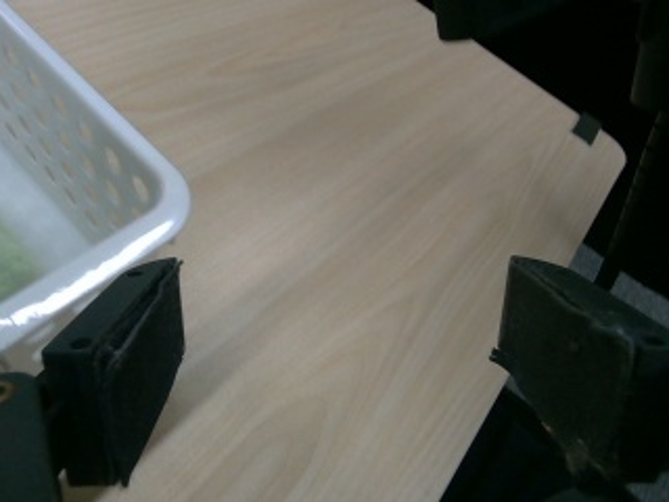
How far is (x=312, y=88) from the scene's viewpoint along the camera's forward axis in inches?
13.00

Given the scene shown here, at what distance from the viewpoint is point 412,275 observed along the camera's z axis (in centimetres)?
26.1

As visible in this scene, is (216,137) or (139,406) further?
(216,137)

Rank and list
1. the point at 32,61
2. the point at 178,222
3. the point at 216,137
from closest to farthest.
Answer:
1. the point at 178,222
2. the point at 32,61
3. the point at 216,137

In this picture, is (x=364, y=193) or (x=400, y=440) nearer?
(x=400, y=440)

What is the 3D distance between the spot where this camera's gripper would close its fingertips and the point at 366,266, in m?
0.139

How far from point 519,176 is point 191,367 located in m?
0.284

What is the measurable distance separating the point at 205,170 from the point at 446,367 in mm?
166

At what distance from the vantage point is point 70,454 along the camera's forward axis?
61mm

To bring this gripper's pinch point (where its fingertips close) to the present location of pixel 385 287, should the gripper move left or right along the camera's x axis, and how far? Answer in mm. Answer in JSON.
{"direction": "right", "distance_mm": 25}

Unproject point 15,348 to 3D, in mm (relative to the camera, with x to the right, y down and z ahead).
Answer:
(-71, 22, 97)

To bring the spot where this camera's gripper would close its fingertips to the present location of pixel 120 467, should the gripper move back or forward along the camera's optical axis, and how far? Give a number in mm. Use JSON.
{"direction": "back", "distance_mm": 51}

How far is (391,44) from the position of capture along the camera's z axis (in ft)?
1.346

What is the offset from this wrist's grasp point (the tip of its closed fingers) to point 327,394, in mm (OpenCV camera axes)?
(-6, 56, 89)

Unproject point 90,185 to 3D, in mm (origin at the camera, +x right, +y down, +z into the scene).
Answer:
(-92, -25, 166)

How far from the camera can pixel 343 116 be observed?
1.063 feet

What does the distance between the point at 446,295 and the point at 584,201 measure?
0.596 ft

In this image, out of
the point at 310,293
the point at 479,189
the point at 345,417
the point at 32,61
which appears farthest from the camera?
the point at 479,189

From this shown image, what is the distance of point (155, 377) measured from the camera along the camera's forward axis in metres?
0.077

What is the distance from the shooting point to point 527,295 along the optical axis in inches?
3.27

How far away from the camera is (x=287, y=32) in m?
0.362

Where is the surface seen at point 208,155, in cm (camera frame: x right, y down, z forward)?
(-7.3, -5.5, 25.7)

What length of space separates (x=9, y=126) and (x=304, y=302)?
15.6 centimetres

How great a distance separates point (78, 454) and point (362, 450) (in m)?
0.152

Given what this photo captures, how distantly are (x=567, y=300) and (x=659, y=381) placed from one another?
0.017 meters

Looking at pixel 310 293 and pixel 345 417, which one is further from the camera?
pixel 310 293

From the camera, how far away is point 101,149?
0.147m
